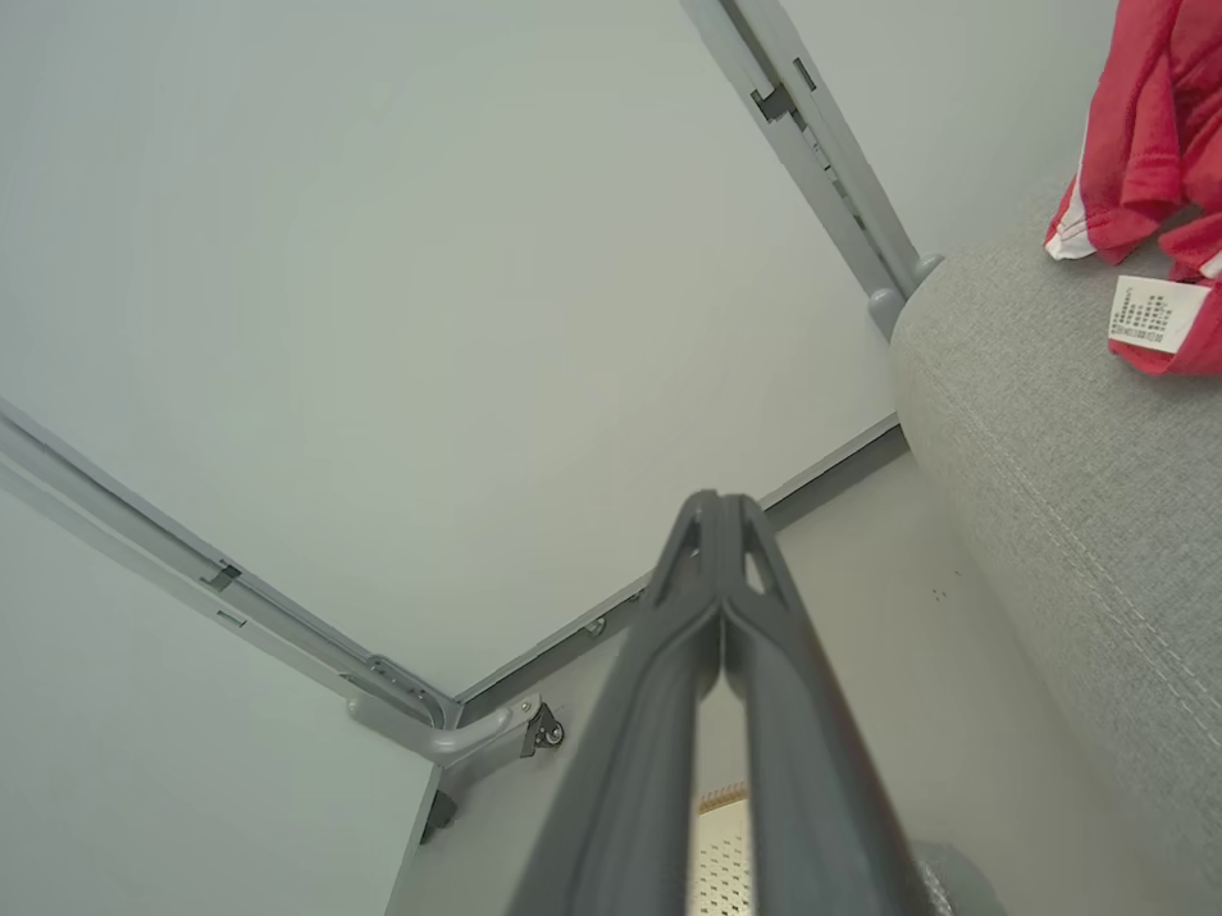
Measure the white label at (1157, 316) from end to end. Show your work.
Real size ≈ 2.5 cm
Edges: (1150, 347), (1165, 281)
Size in pixels = √((1165 − 1150)² + (347 − 281)²) = 68 px
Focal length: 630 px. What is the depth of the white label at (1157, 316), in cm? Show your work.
Distance from the camera = focal length × real size ÷ size in pixels = 630 × 2.5 ÷ 68 = 23.2 cm
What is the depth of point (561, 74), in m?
0.64
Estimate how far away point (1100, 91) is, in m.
0.28
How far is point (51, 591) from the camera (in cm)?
69.2
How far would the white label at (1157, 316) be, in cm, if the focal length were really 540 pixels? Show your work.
Distance from the camera = focal length × real size ÷ size in pixels = 540 × 2.5 ÷ 68 = 19.9 cm
